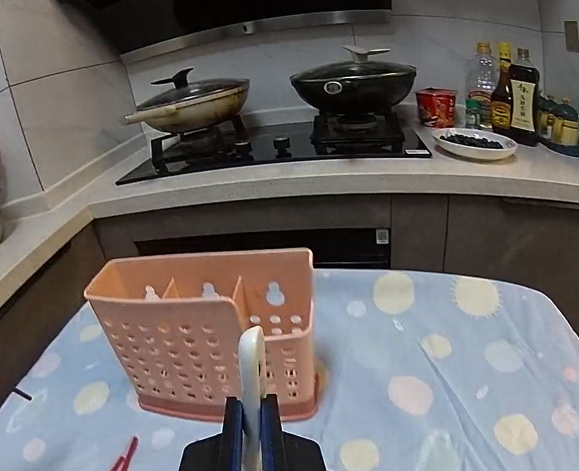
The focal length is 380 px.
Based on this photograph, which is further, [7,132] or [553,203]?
[7,132]

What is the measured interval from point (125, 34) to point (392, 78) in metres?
0.872

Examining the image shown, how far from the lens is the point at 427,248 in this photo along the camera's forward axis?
79.5 centimetres

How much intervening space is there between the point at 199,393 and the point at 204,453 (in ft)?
0.850

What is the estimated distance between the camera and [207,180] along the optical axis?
0.817 m

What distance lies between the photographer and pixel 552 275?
75.8 centimetres

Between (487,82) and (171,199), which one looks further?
(487,82)

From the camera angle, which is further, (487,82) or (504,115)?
(487,82)

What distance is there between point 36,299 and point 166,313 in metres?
0.571

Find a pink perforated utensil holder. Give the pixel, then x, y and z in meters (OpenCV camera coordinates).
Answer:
[213,333], at (-0.057, 0.073, 0.280)

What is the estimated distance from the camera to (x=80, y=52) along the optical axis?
98.8 centimetres

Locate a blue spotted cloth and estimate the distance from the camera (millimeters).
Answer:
(467, 395), 328 millimeters

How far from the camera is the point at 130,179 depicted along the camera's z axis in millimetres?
922

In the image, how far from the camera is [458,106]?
114.9 cm

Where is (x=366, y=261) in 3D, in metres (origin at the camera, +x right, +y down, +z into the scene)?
(0.169, 0.053, 0.835)

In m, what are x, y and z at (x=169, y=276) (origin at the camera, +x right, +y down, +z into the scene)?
(-0.109, 0.036, 0.339)

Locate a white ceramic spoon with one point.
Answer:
(252,370)

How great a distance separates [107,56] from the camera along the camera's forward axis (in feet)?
3.710

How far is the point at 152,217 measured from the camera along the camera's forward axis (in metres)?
0.848

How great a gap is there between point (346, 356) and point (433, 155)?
0.580 meters
